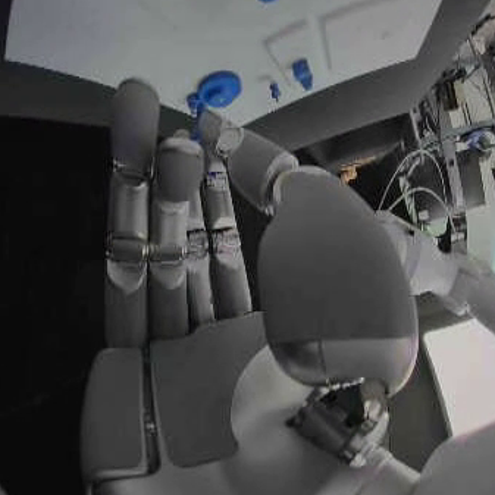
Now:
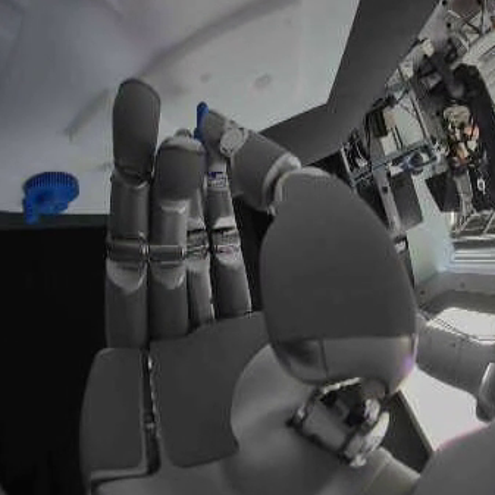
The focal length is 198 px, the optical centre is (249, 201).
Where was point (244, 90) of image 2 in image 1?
[371, 38]
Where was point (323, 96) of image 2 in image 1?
[413, 52]
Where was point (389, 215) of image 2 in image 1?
[453, 189]
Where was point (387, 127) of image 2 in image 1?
[457, 100]
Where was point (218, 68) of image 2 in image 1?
[365, 22]
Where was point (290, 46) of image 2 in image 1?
[402, 16]
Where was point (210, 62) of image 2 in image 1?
[363, 17]
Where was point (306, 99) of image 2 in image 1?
[401, 53]
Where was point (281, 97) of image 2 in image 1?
[387, 48]
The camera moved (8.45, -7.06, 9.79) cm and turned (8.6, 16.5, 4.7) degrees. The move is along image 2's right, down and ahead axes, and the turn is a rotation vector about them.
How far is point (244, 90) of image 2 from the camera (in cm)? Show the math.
In image 1: (371, 38)
Lens distortion: too large to triangulate
Depth by eye: about 15.8 cm
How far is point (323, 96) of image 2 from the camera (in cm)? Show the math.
In image 1: (413, 52)
Lens distortion: too large to triangulate
Depth by eye: about 22.3 cm
